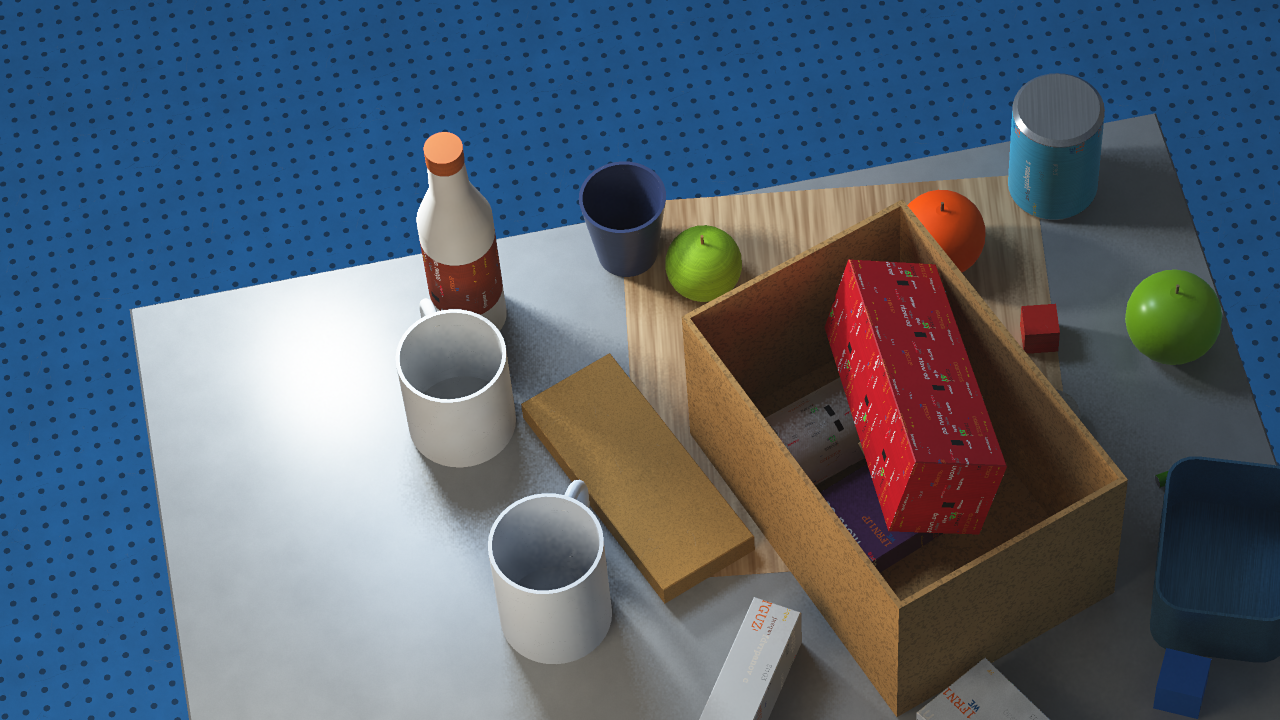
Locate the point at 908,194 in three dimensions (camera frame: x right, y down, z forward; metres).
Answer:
(0.223, -0.137, 3.003)

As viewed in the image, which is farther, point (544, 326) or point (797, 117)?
point (797, 117)

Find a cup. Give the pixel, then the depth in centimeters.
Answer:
[624, 216], 298.3 centimeters

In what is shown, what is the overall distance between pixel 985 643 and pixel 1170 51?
1.429 metres

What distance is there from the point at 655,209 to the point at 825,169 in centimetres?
100.9

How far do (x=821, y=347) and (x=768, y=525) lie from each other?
167 millimetres

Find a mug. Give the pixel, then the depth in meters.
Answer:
(456, 386), 2.918 meters

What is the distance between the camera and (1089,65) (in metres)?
3.999

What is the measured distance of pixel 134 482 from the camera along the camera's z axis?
12.363ft

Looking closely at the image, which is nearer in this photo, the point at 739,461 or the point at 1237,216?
the point at 739,461

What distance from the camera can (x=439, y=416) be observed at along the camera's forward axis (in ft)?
9.248

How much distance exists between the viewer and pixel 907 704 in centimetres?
273.4

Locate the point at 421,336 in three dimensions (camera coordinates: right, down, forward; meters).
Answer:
(-0.173, -0.019, 2.856)

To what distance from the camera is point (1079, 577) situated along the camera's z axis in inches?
107.55

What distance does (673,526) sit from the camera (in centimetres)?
281.5

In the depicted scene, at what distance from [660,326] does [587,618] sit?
1.008 ft

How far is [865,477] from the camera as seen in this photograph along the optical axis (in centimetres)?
282.4

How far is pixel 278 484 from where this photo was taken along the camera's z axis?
2881 millimetres
